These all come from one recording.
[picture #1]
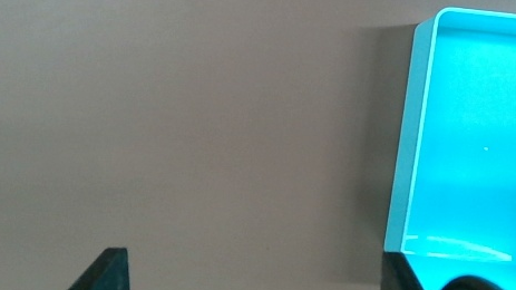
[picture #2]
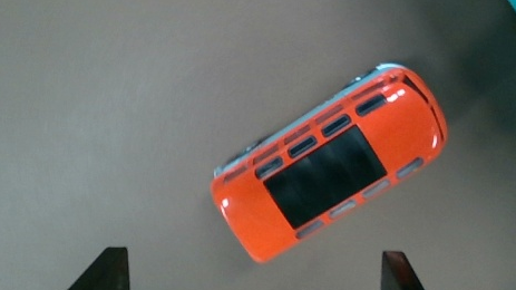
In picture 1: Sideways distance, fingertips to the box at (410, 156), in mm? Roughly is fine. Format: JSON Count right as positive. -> {"right_mm": 146}
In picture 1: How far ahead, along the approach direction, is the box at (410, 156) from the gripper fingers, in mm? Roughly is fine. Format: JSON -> {"result_mm": 296}
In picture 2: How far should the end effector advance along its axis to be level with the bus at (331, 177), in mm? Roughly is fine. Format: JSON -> {"result_mm": 36}
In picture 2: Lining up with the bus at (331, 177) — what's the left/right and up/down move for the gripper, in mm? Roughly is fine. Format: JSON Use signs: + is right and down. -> {"right_mm": 32, "down_mm": -21}
